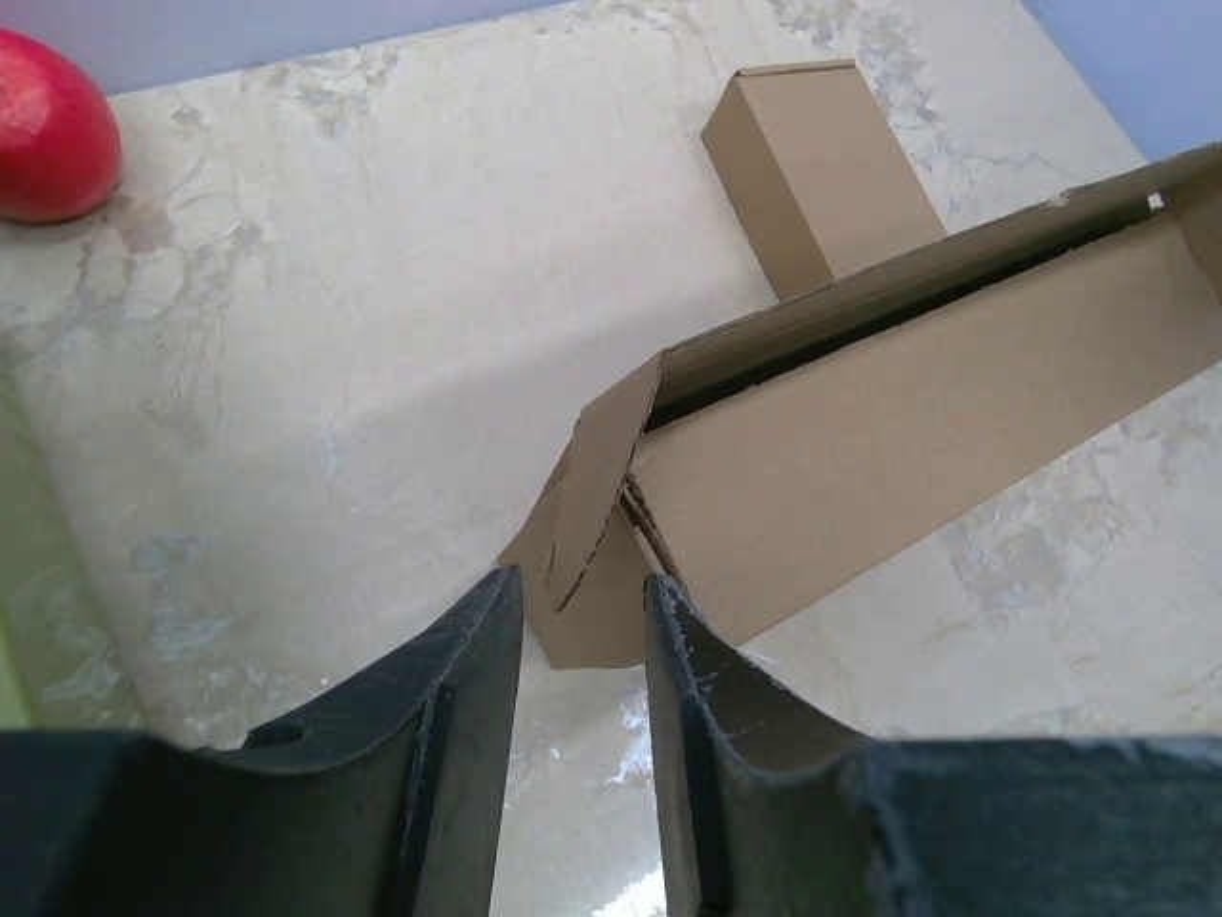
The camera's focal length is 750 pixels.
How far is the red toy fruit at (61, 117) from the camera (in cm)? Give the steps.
Physical span ≈ 7.0 cm
Endpoints: (61, 56), (61, 220)
Apparent span = 220 - 56 = 164 px
Distance from the camera = focal length · physical span / apparent span = 750 · 7.0 / 164 = 32.0 cm
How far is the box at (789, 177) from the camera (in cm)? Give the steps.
Physical span ≈ 10.7 cm
Endpoints: (732, 205), (891, 130)
Apparent span = √((891 - 732)² + (205 - 130)²) = 176 px
Distance from the camera = focal length · physical span / apparent span = 750 · 10.7 / 176 = 45.6 cm
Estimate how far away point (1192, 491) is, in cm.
49.4
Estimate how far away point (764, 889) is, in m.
0.045
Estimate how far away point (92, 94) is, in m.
0.334
